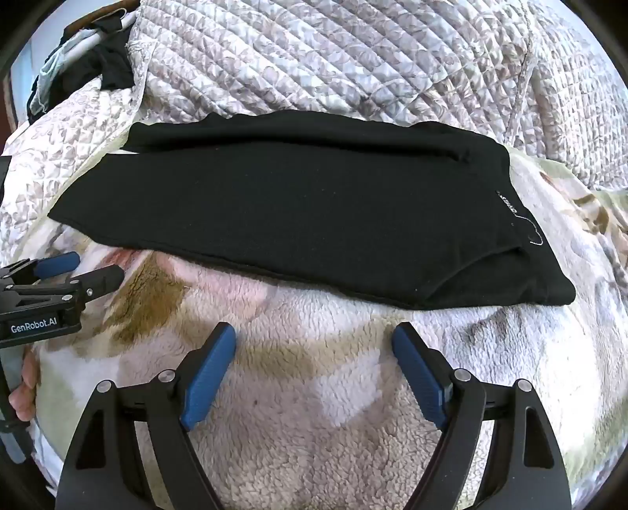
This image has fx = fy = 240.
<question>Along the viewing direction, how far away is the spot at (x=458, y=358)? Tell me briefly.</question>
<answer>Roughly 9.9 cm from the viewpoint.</answer>
<question>How far back from the lens is the spot at (x=493, y=178)? Tell me briefly.</question>
<answer>About 20.2 cm from the camera.</answer>
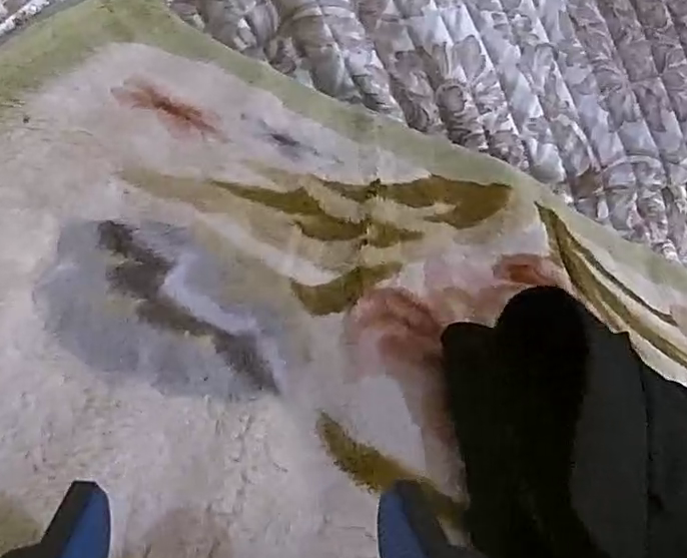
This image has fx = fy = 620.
<question>Along the viewing direction, how far away is the spot at (x=162, y=291)? Tell me briefly.</question>
<answer>Roughly 21.3 cm from the viewpoint.</answer>
<question>How far back from the lens is the spot at (x=40, y=248)? Tell me briefly.</question>
<answer>About 19.8 cm from the camera.</answer>
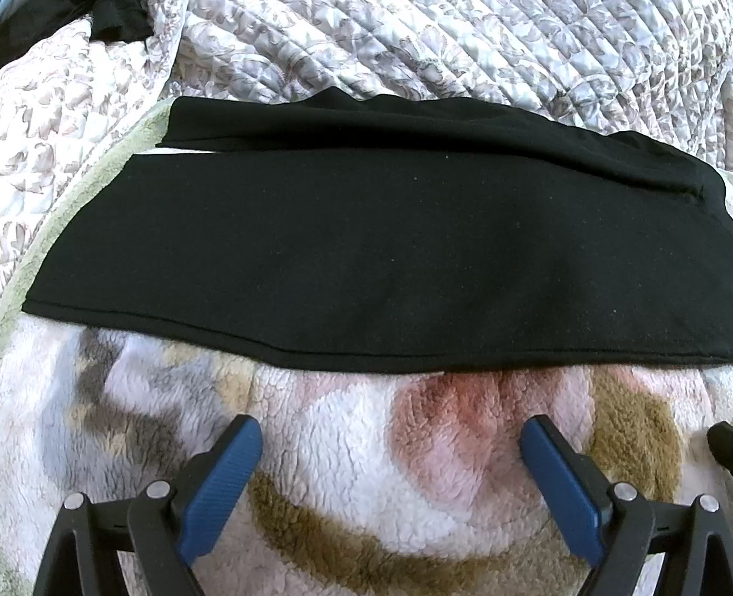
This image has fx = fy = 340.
<question>Along the viewing direction, how far away is the spot at (x=630, y=166)? Tell me briefly.</question>
<answer>Roughly 21.9 cm from the viewpoint.</answer>
<question>How far back from the lens is the spot at (x=640, y=257)? Tell me briefly.</question>
<answer>About 15.1 cm from the camera.</answer>
